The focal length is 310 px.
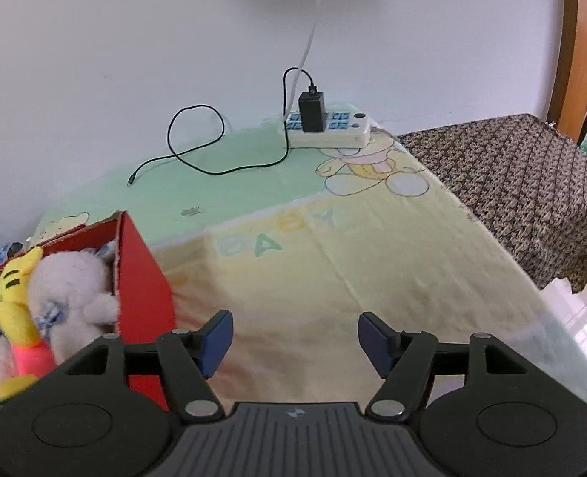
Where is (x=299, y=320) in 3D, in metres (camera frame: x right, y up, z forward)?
(0.006, -0.085, 0.320)

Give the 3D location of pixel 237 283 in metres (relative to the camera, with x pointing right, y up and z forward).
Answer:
(-0.066, -0.052, 0.366)

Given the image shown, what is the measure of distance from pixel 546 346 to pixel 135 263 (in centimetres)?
42.6

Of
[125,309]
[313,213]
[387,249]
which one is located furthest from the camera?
[313,213]

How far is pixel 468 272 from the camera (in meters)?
0.326

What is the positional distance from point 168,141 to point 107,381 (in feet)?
2.128

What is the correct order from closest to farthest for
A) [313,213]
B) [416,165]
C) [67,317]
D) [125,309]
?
[67,317] → [125,309] → [313,213] → [416,165]

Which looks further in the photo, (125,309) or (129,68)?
(129,68)

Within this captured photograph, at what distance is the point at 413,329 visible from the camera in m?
0.292

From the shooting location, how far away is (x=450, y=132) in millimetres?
786

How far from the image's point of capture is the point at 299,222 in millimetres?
424

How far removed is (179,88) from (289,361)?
1.781 ft

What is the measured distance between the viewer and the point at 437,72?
0.683 m

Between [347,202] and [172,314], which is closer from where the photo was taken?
[172,314]

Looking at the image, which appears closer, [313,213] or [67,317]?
[67,317]

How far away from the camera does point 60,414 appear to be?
1.71 inches

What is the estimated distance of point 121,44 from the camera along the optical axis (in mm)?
450

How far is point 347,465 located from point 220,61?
650 mm

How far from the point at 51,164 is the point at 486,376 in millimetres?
787

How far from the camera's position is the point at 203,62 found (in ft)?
1.750

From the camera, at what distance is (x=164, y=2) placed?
0.422 metres

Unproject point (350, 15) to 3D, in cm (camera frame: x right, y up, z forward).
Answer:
(12.0, 47.1, 54.1)

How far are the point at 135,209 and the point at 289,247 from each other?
301mm
